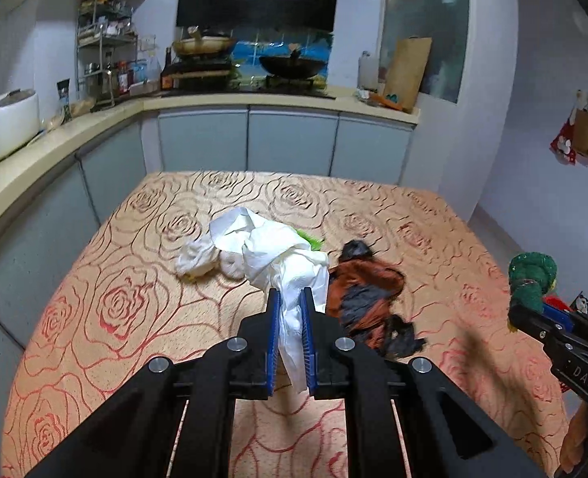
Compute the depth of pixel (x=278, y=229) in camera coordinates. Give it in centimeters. about 13.5 cm
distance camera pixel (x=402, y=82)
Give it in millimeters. about 945 mm
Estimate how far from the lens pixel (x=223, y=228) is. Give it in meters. about 0.156 m
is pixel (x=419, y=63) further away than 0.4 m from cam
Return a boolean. true
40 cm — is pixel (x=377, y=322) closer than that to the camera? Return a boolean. true
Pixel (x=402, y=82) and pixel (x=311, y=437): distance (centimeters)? about 131.0 cm
